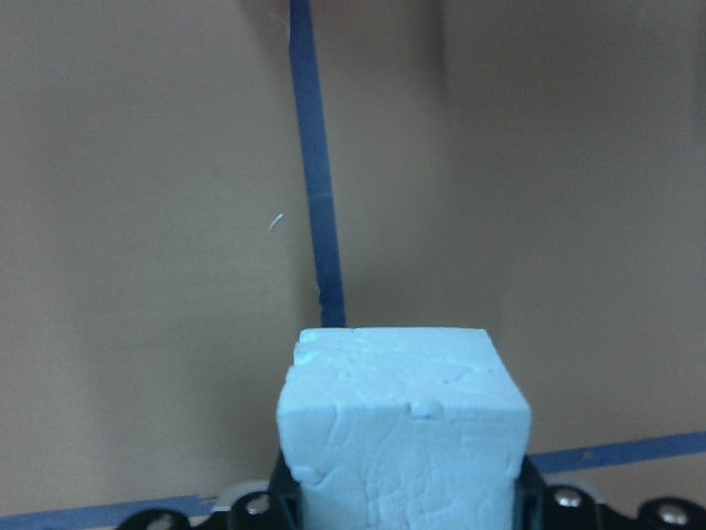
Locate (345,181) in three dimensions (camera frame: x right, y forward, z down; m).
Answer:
(-0.004, 0.197, -0.033)

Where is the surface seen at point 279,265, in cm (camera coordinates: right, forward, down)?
(-3.0, 20.2, -0.1)

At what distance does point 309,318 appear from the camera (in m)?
0.206

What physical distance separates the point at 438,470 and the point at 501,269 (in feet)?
0.345

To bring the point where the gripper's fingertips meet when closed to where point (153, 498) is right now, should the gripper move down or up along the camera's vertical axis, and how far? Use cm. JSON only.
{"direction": "down", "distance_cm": 4.0}

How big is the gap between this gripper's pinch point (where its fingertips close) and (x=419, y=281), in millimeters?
69

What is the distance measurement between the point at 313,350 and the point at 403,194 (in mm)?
83

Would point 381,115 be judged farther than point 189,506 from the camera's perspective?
No

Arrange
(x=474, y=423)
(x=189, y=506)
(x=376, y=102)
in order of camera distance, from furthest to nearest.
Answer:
(x=189, y=506) → (x=376, y=102) → (x=474, y=423)

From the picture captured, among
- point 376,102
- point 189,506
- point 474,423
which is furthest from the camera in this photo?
point 189,506

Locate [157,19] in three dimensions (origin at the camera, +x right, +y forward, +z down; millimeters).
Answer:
(-72, 186, -90)

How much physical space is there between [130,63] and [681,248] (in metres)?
0.225

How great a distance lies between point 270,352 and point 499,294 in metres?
0.095

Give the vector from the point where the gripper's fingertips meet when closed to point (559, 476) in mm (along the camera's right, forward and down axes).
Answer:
(75, 59, 32)

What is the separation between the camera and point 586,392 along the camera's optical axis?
0.702 ft

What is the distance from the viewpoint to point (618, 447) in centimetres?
21.8

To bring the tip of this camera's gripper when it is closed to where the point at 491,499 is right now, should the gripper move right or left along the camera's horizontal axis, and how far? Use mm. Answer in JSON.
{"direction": "right", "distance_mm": 19}

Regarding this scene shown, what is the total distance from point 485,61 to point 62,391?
21.1 cm

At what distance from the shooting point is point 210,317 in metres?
0.204

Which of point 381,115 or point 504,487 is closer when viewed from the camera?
point 504,487

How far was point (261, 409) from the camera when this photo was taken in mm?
211

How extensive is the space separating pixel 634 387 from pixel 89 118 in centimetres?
24.2

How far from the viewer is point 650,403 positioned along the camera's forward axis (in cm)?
21.6

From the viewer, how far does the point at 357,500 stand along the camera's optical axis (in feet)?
0.382

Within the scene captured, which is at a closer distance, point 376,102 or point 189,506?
point 376,102

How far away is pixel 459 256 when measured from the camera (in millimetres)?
203

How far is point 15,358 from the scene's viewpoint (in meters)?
0.204
